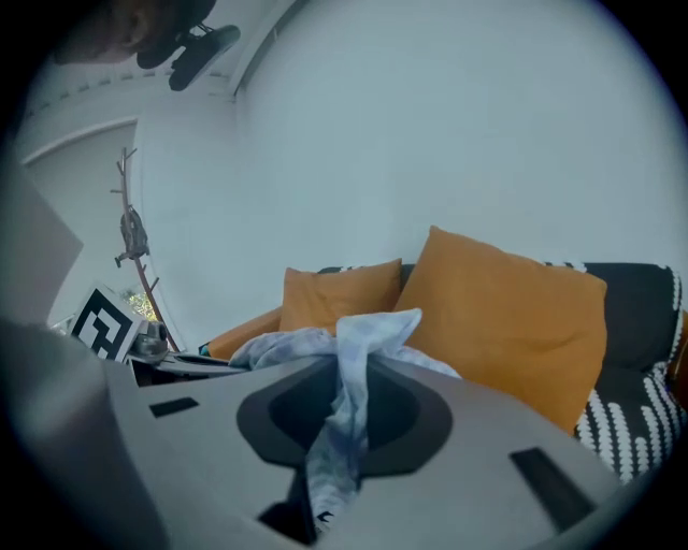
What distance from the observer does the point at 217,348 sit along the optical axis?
0.511 m

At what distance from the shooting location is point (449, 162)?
14.97 inches

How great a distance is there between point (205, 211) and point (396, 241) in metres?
1.528

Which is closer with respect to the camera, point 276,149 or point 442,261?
point 442,261

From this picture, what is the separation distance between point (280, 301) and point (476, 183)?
151.9 centimetres

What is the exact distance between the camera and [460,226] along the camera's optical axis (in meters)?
0.421

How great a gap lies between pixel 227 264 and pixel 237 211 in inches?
19.63

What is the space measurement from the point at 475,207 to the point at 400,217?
0.806 ft

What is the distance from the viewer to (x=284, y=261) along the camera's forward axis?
115.4cm

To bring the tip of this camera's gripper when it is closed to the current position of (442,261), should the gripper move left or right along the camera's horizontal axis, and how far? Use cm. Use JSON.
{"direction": "right", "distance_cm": 22.4}

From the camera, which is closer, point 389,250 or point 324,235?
point 389,250

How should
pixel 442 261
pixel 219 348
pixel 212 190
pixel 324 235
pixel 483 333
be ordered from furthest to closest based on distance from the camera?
pixel 212 190, pixel 324 235, pixel 219 348, pixel 442 261, pixel 483 333

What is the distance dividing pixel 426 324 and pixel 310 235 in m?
0.758

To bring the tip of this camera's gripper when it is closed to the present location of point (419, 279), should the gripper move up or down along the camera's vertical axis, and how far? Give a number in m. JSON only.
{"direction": "up", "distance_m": 0.038}

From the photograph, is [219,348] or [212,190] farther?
[212,190]

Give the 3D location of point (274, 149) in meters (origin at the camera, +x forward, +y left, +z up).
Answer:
(0.886, 0.481, 0.834)

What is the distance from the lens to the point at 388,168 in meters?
0.509

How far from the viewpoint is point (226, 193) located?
1187mm

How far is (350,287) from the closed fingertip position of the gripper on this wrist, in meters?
0.421

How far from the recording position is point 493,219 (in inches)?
13.83

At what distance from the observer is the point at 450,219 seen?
0.434m

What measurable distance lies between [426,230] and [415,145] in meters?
0.286

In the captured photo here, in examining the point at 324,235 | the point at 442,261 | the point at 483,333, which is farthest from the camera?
the point at 324,235

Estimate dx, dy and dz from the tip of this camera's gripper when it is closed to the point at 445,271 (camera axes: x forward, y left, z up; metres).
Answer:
(0.213, -0.221, 0.058)

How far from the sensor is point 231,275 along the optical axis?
125.5cm

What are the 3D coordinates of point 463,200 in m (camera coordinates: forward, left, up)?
(0.392, -0.345, 0.215)

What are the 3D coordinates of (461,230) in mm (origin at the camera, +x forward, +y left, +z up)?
(422, -348, 130)
